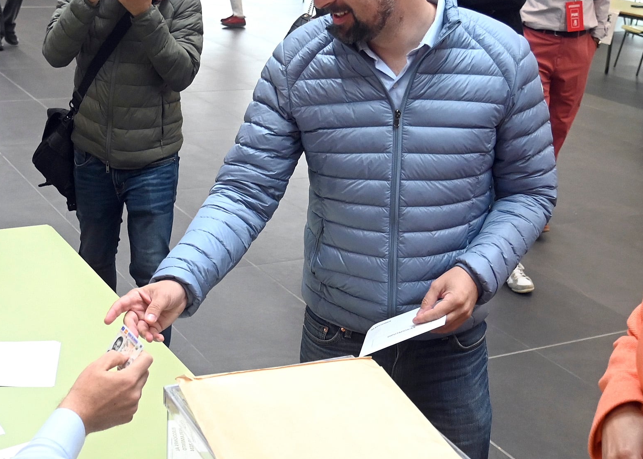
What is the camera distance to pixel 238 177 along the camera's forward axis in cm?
203

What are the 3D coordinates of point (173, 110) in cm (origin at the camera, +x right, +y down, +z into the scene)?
(-49, -39, 321)

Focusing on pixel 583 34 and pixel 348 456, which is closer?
pixel 348 456

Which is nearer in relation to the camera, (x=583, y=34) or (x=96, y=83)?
(x=96, y=83)

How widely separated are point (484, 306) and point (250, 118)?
62 cm

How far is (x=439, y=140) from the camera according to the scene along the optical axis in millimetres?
1933

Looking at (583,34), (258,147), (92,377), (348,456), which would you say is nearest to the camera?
(348,456)

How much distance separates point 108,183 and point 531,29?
2717 mm

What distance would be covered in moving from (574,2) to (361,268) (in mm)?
3386

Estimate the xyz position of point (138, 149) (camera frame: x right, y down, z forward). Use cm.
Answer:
(-59, -26, 311)

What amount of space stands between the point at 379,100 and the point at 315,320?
0.52 meters

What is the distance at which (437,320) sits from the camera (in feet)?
5.67

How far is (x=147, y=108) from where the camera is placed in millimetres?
3105

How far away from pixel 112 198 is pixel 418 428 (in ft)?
6.95

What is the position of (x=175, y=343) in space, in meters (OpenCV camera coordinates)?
(-0.58, 0.46, 3.85)

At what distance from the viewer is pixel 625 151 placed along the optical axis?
24.2 ft

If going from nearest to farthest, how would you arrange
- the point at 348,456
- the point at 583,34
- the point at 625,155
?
1. the point at 348,456
2. the point at 583,34
3. the point at 625,155

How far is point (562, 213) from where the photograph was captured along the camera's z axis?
5.92m

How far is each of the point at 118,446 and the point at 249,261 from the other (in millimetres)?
2970

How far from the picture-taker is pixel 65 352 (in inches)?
85.6

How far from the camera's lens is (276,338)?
3.98m

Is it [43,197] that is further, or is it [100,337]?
[43,197]

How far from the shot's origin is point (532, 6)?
5.16 metres
